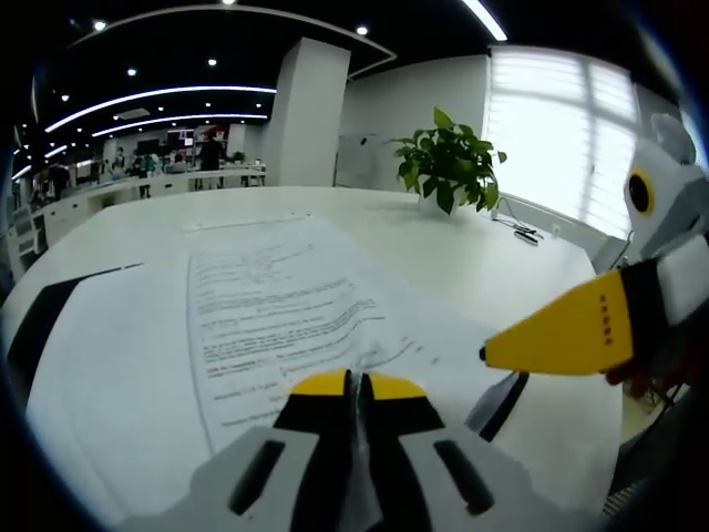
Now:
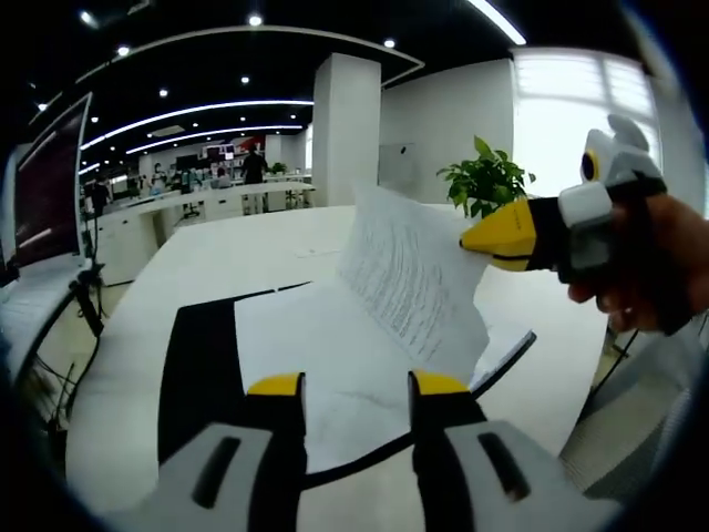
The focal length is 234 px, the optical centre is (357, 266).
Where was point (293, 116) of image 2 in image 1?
[258, 105]
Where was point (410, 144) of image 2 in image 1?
[371, 135]
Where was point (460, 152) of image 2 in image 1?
hidden
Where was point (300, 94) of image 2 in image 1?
[267, 81]
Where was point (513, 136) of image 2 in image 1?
[483, 130]
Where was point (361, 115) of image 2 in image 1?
[323, 103]
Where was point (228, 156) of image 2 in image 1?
[188, 142]
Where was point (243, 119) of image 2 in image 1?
[208, 105]
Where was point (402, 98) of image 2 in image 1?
[369, 88]
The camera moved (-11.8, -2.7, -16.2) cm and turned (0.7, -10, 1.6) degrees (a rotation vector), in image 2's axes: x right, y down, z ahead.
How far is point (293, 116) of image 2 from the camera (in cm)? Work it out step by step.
Same point in image 1: (258, 105)
Lens distortion: too large to triangulate
Estimated depth ~ 567.0 cm
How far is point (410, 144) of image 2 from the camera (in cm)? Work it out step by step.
Same point in image 1: (371, 135)
Lens distortion: too large to triangulate
Estimated depth ~ 301.1 cm
